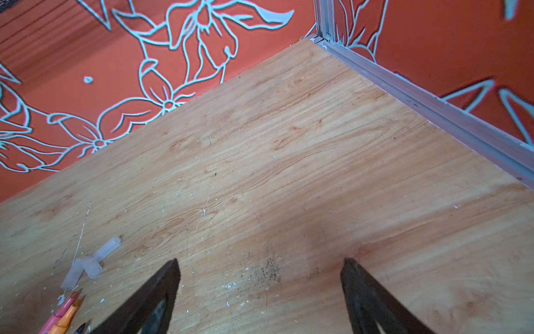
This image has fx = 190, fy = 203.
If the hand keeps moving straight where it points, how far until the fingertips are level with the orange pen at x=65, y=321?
2.6 inches
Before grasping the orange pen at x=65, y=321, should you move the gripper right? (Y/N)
N
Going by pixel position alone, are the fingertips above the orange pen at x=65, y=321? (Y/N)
Y
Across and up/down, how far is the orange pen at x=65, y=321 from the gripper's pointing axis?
9.6 inches to the left; 7.4 inches down
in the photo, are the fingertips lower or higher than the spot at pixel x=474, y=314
higher
